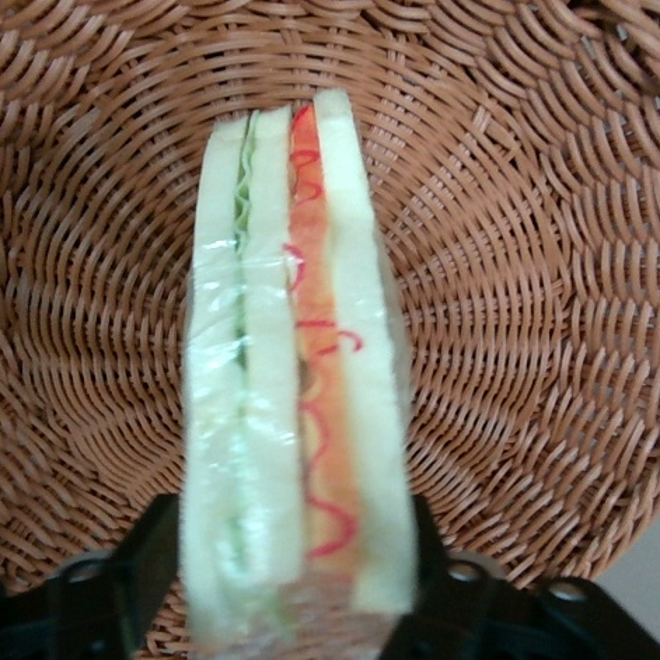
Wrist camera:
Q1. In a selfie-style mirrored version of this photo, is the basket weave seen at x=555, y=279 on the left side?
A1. yes

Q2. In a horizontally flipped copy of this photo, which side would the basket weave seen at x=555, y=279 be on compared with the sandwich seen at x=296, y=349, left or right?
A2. left

